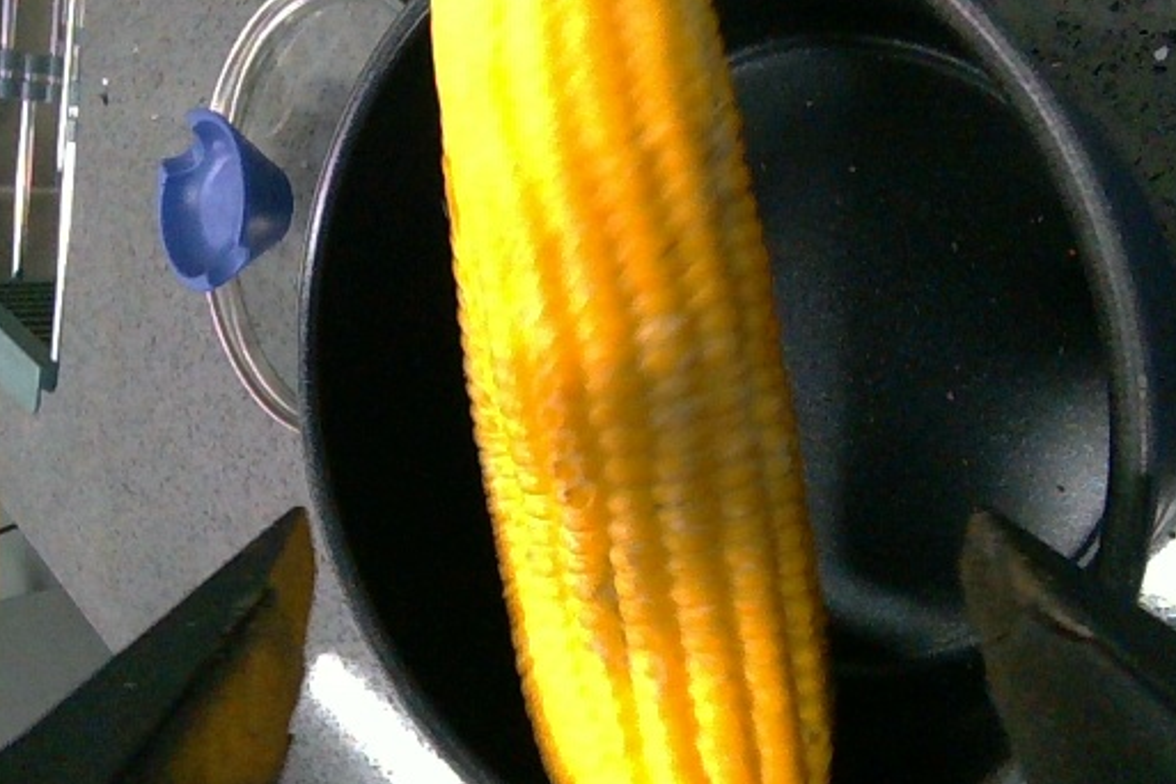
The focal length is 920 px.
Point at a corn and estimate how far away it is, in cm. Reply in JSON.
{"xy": [626, 383], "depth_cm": 13.1}
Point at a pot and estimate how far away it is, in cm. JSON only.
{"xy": [973, 280], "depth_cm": 18.4}
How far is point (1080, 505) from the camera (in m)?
0.174
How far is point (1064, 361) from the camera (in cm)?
17.5
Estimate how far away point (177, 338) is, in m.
0.434
